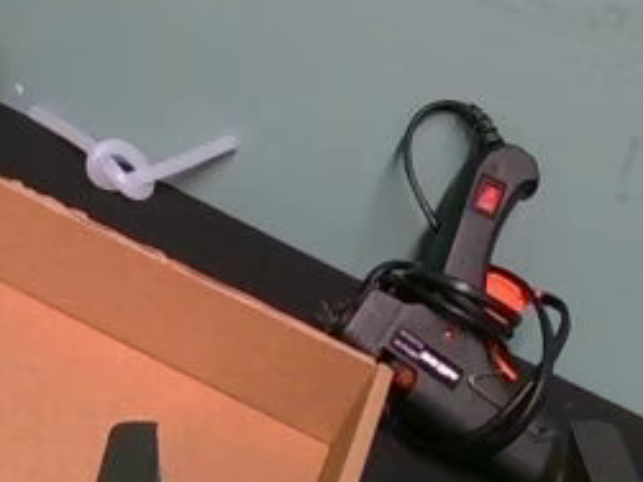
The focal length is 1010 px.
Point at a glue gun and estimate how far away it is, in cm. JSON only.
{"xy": [470, 332], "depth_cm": 35.9}
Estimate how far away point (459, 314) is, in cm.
35.7
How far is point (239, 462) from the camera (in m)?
0.33
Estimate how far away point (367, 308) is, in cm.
35.6
